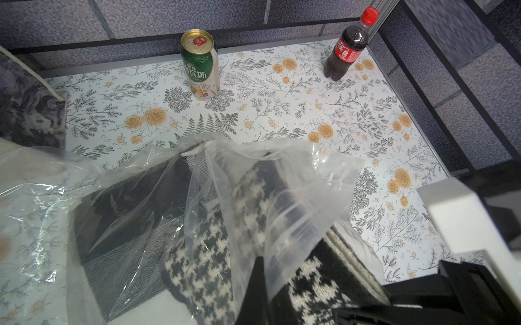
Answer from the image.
Operator: Which is the far one, the cola bottle or the green can?
Robot: The cola bottle
